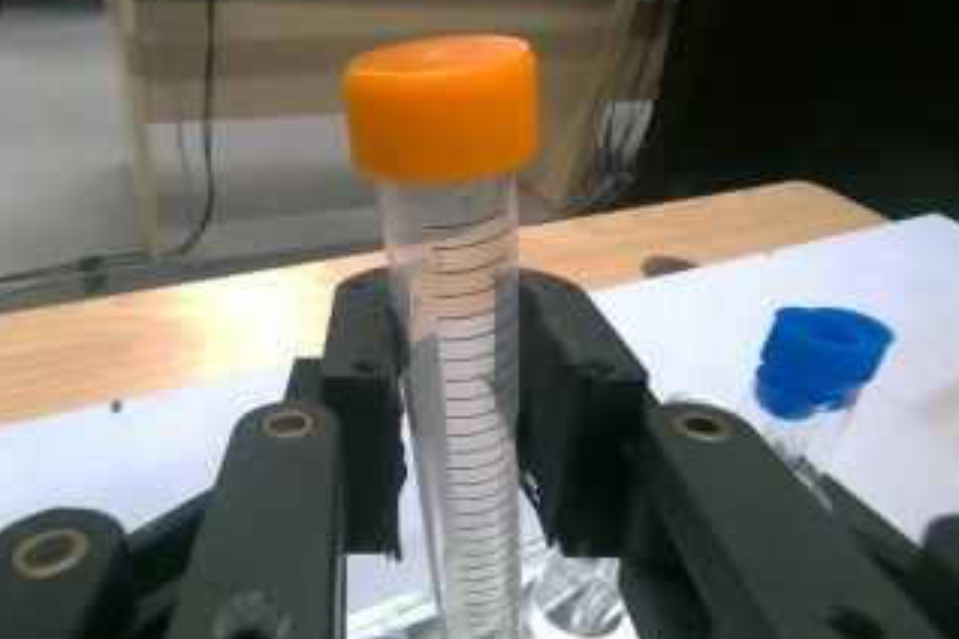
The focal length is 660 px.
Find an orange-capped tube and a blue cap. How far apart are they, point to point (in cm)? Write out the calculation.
Orange-capped tube: pixel (441, 91), depth ≈ 7.2 cm
Blue cap: pixel (827, 345), depth ≈ 13.0 cm
Gap across the image ≈ 8.8 cm
Depth gap = 13.0 - 7.2 = 5.8 cm
Total distance = sqrt(gap across the image^2 + depth gap^2) = sqrt(8.8^2 + 5.8^2) = 10.5 cm
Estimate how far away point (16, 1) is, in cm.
331.3
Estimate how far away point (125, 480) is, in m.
0.24
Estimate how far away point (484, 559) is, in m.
0.11
